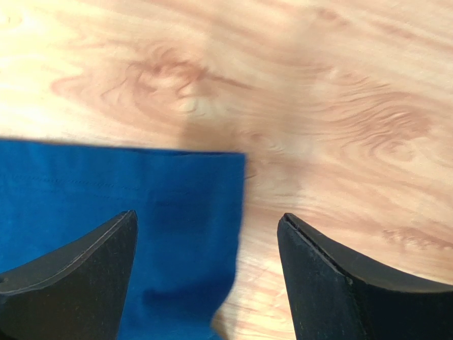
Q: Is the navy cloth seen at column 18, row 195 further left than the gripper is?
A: Yes
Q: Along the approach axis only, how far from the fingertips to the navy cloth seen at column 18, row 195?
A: 2.2cm
